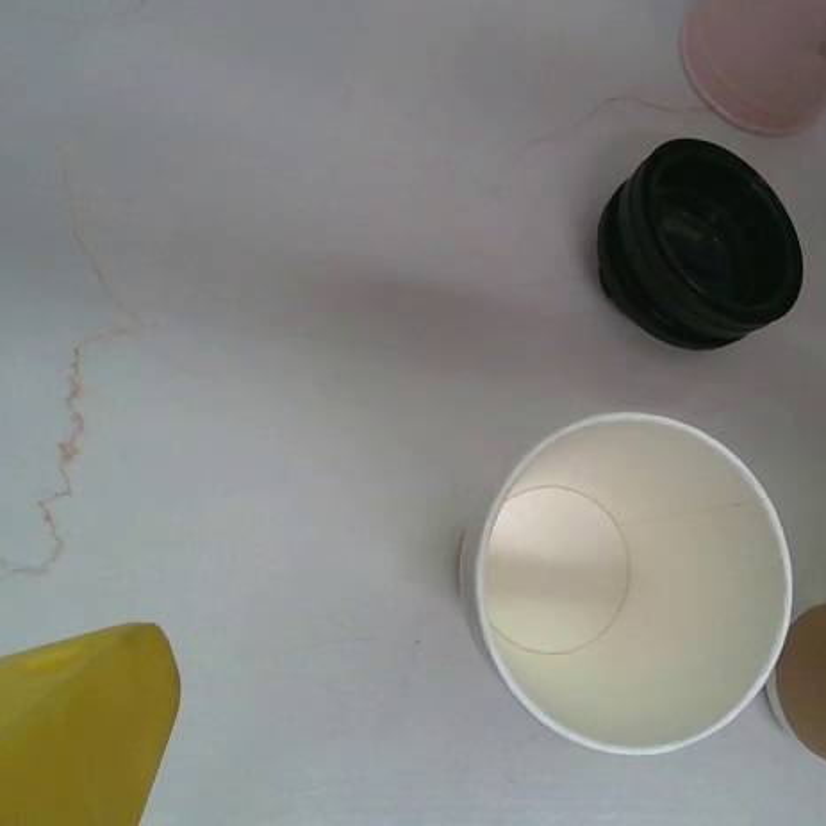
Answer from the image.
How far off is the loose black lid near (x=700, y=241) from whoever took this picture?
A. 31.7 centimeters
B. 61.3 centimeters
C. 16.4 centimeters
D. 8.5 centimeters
A.
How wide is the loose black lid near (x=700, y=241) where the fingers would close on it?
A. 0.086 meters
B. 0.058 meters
A.
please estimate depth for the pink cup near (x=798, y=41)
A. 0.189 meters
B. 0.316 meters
B.
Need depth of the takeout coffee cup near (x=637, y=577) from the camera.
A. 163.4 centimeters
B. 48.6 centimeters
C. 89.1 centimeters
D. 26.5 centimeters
D.
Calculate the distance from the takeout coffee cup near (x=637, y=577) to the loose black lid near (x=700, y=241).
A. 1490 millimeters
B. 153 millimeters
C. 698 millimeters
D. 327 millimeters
B.
